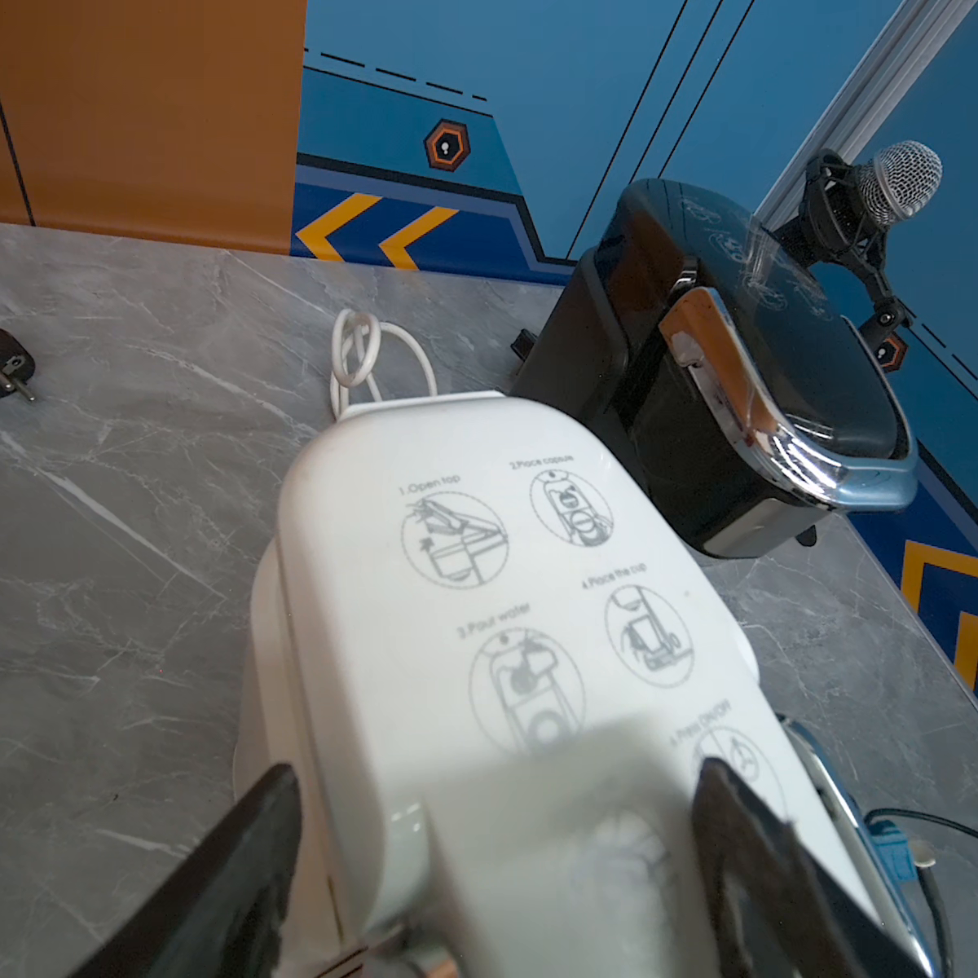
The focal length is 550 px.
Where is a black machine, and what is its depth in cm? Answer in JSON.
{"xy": [698, 351], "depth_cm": 23.6}
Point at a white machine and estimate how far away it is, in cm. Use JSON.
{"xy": [503, 663], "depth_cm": 10.2}
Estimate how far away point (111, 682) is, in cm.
28.1
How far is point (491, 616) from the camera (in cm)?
10.7
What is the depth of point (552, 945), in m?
0.08
